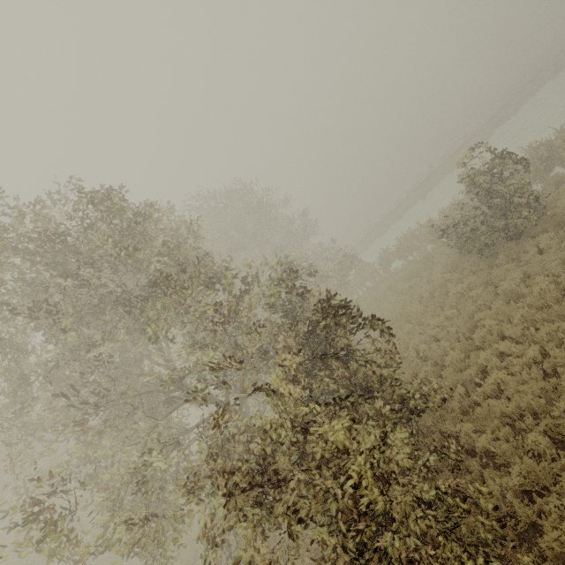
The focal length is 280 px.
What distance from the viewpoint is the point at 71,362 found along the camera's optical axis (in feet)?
21.9

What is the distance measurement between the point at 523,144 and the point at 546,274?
21316mm

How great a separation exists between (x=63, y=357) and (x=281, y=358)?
5612 mm

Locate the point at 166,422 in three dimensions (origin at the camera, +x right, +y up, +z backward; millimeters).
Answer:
(-4337, -5228, -10555)

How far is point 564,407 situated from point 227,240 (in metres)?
19.5

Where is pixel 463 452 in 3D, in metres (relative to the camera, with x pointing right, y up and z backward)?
(4.54, -4.27, -7.10)

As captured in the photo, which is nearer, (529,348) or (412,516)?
(412,516)

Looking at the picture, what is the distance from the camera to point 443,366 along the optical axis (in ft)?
34.1

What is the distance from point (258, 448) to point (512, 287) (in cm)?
1048

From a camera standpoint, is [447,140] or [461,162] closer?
[461,162]

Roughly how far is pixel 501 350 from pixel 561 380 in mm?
1766

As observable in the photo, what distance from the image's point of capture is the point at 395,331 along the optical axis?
48.2 ft

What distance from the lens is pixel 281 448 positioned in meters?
4.58

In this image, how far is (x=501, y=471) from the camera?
6.32 metres

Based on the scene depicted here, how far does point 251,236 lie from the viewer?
66.4 feet

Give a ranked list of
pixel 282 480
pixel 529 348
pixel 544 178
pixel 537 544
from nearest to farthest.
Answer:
pixel 282 480 < pixel 537 544 < pixel 529 348 < pixel 544 178

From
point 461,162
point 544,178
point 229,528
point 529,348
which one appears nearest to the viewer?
point 229,528

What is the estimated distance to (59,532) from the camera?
4703 millimetres

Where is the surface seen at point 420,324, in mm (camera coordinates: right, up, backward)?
(6572, -1995, -13438)

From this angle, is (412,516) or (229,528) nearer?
(229,528)

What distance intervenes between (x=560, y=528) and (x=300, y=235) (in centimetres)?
2067

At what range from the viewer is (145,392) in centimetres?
839
